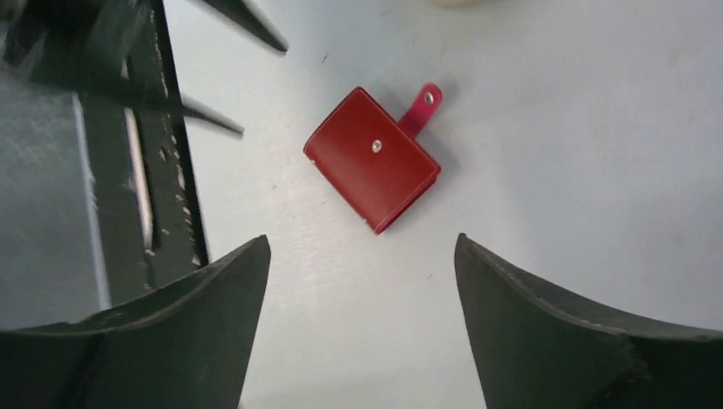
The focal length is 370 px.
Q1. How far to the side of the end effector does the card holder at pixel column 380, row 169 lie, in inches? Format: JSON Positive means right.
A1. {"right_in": 0.6}

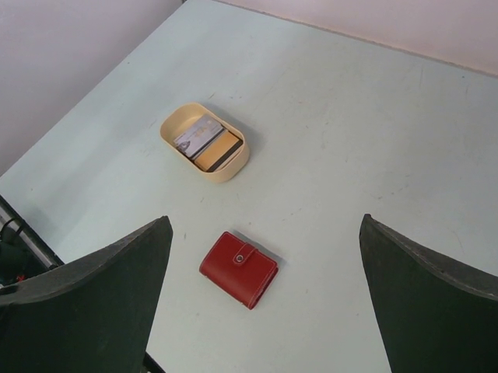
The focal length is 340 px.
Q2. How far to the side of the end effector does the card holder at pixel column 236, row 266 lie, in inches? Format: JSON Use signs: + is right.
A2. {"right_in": -1.8}

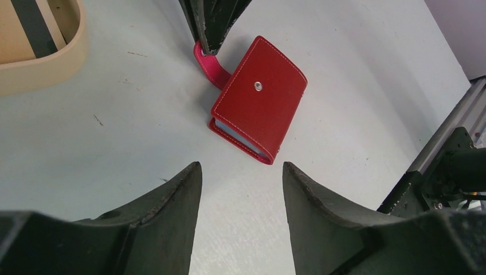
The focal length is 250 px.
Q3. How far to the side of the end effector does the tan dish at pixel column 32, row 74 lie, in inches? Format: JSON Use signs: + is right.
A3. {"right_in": -5.1}

